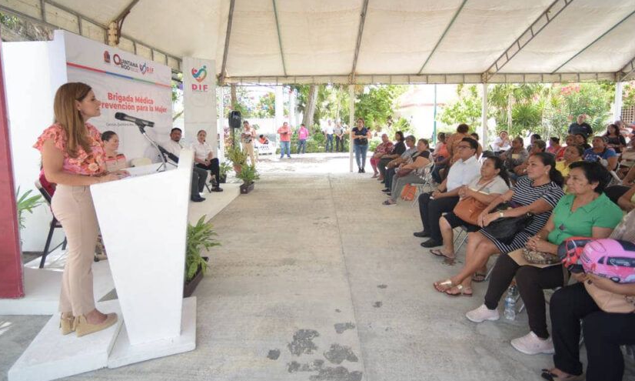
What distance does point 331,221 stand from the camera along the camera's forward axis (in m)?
5.50

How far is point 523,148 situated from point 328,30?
4367 mm

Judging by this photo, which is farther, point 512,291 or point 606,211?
point 512,291

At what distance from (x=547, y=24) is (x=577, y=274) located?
24.6 ft

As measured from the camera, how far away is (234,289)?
3.29m

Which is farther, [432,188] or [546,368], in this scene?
[432,188]

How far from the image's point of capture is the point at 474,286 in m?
3.33

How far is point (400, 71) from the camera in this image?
33.0 ft

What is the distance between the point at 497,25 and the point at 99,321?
8.50 metres

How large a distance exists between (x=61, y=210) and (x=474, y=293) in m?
2.84

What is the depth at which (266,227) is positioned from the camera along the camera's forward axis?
17.2 feet

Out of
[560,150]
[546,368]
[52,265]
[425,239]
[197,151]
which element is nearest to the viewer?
[546,368]

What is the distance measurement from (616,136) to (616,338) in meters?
7.03

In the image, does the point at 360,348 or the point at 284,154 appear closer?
the point at 360,348

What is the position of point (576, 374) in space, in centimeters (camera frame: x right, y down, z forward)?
(128, 91, 209)

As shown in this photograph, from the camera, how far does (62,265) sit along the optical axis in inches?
152

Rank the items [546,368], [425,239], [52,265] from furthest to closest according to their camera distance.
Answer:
[425,239], [52,265], [546,368]

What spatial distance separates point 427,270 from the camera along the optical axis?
3693mm

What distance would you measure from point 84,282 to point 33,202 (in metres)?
1.93

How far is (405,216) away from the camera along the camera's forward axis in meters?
5.73

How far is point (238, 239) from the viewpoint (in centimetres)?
469

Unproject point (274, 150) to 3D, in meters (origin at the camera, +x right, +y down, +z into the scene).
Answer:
(-1.86, -1.75, 17.81)

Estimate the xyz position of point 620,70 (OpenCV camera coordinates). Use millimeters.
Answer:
(7481, -2970, 10081)
